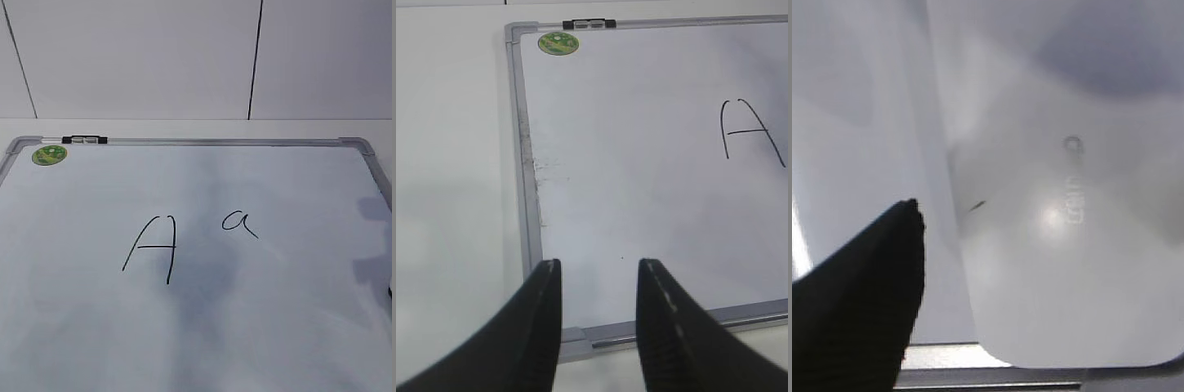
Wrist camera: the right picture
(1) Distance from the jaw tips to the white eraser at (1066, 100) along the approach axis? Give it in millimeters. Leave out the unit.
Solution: 8
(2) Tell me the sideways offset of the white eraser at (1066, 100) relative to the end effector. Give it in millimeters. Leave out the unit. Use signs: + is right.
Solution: 2
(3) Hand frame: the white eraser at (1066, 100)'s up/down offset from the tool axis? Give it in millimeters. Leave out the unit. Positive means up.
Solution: 30
